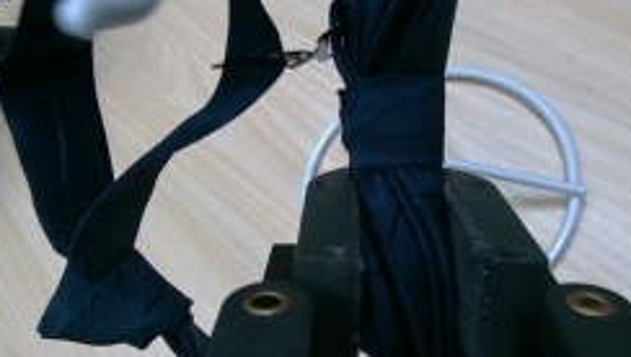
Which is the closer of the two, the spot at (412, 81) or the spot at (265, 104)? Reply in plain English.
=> Closer: the spot at (412, 81)
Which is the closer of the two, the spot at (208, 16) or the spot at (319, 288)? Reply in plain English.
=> Closer: the spot at (319, 288)
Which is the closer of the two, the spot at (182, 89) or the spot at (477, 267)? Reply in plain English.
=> Closer: the spot at (477, 267)
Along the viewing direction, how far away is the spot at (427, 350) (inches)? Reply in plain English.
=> The depth is 3.4 inches.
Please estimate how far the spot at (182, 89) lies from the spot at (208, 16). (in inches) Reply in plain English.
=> Roughly 2.5 inches.
